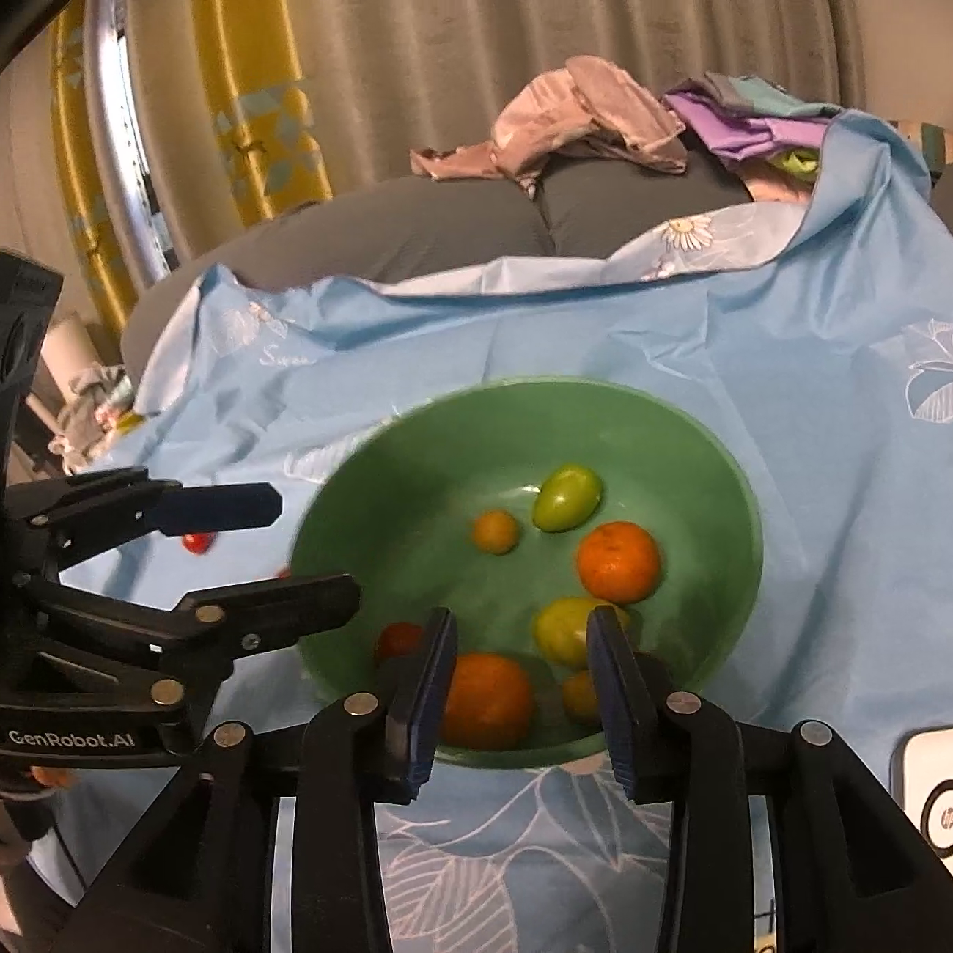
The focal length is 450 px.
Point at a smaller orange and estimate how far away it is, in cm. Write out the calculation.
Location: (619, 564)
Endpoints: (575, 563), (660, 563)
Apparent span = 660 - 575 = 85 px
Physical span ~ 4.2 cm
Distance = focal length * physical span / apparent span = 450 * 4.2 / 85 = 22.2 cm
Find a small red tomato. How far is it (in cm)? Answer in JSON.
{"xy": [196, 544], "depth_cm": 30.4}
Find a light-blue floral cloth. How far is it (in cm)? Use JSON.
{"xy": [884, 398], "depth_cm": 32.2}
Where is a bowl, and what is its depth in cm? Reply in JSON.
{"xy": [391, 517], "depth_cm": 25.5}
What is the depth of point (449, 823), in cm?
15.9
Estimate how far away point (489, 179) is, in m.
0.481
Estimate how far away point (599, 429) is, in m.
0.255
